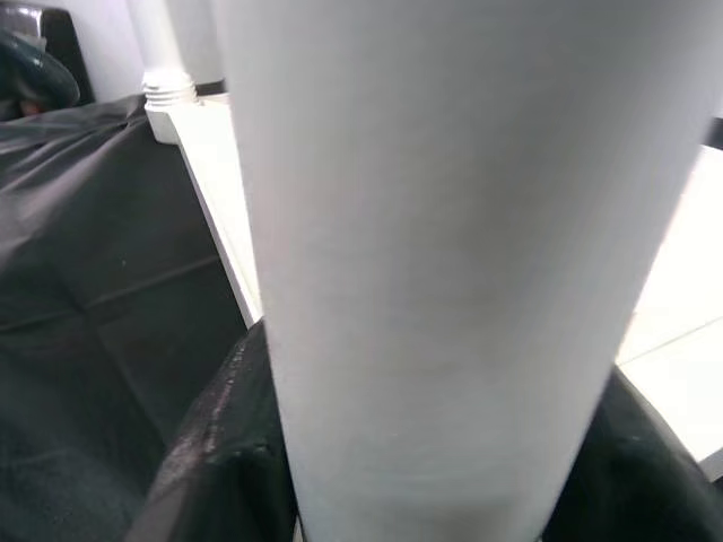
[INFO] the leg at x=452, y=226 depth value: 0.048 m
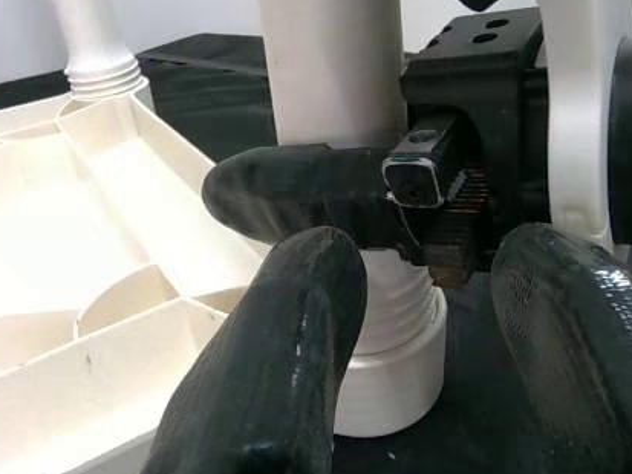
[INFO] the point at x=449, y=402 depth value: 0.215 m
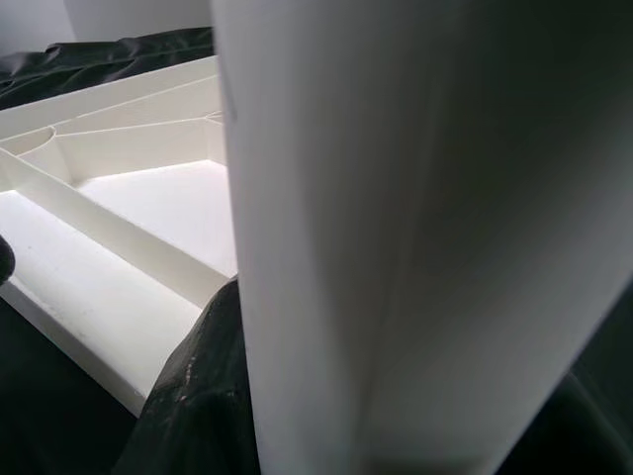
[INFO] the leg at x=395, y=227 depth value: 0.052 m
